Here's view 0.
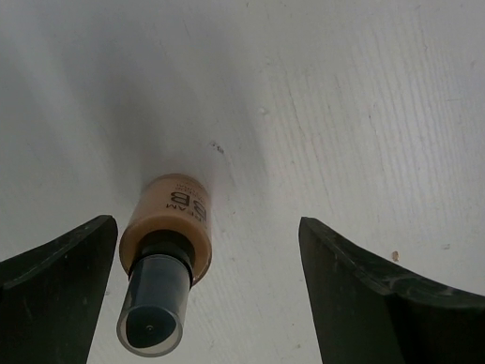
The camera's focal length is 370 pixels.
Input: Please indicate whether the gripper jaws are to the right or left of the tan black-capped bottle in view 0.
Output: Right.
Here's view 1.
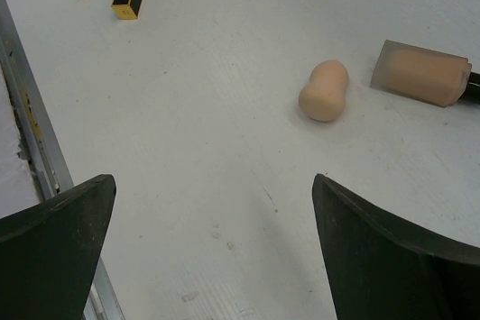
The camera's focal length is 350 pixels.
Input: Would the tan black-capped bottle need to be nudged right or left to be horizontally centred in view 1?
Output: Left.
